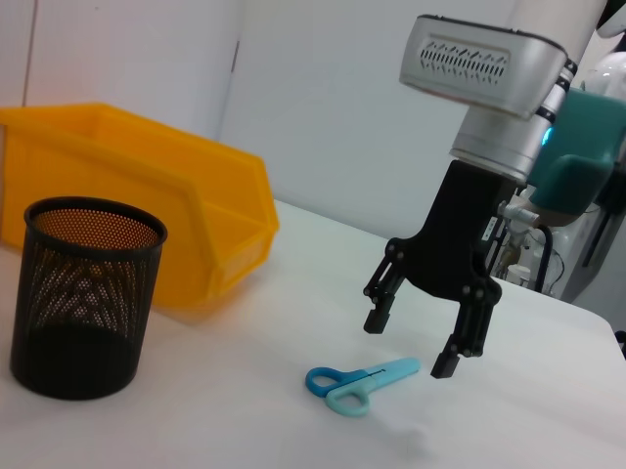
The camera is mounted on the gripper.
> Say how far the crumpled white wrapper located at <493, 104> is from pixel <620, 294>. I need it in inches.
The camera can't see the crumpled white wrapper from here.
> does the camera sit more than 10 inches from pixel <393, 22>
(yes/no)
yes
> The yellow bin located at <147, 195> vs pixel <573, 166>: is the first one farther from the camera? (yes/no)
no
